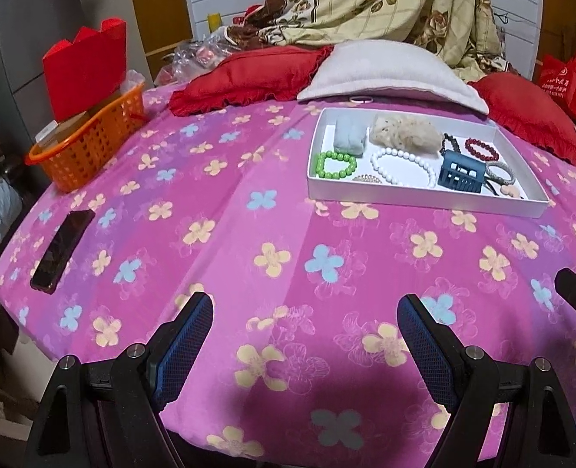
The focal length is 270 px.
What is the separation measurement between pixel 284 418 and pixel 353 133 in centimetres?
34.1

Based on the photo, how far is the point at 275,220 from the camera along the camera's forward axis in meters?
0.299

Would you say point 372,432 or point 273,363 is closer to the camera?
point 372,432

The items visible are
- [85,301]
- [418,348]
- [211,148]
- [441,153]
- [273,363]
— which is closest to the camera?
[418,348]

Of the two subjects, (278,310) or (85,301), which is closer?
(278,310)

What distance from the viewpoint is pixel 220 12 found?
91.8 cm

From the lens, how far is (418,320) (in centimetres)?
8.8

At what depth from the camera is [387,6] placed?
66.5 centimetres

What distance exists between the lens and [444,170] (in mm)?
292

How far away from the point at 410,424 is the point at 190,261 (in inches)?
10.14

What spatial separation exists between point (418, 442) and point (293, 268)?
0.631 feet

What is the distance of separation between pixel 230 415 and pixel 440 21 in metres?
1.226

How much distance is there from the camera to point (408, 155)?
34.4cm

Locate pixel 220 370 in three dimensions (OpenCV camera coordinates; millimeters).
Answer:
(-57, 112, 195)

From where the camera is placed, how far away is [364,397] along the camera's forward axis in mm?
168

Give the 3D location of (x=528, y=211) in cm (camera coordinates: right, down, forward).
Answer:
(31.5, -2.8, 24.5)

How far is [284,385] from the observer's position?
7.22 inches

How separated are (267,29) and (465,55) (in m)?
0.830

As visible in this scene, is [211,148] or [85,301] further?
[211,148]

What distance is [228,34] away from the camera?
811mm

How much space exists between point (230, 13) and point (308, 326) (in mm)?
1347

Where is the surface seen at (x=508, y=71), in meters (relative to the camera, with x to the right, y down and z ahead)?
(0.920, -0.696, 0.681)

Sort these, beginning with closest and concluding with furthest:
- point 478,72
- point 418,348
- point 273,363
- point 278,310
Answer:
point 418,348
point 273,363
point 278,310
point 478,72
